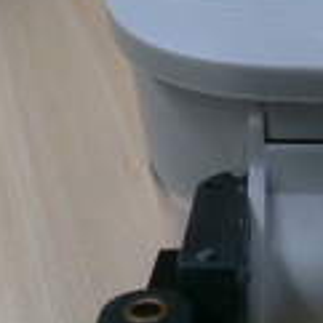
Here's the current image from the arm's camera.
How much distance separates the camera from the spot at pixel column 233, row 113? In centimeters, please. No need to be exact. 9cm
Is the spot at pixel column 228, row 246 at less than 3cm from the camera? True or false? False
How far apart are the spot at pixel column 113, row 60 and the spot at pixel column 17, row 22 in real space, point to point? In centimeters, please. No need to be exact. 6cm
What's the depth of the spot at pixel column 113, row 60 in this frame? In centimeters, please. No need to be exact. 27cm
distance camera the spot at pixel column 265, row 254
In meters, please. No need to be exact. 0.08m
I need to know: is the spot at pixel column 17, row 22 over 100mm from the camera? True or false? True
